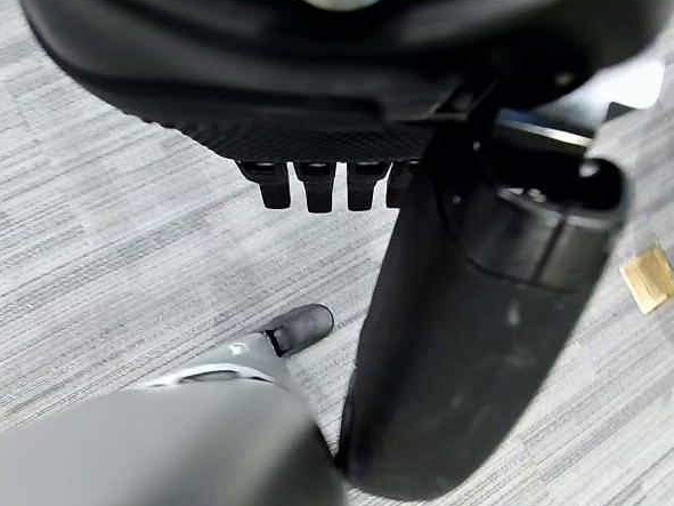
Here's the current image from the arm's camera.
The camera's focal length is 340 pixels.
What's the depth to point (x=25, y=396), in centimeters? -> approx. 52.8 centimeters
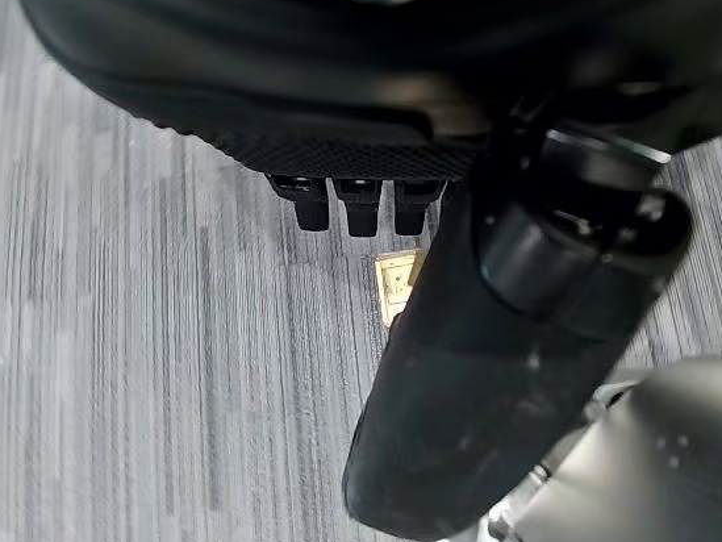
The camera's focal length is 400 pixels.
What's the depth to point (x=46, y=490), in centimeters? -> approx. 65.3 centimeters
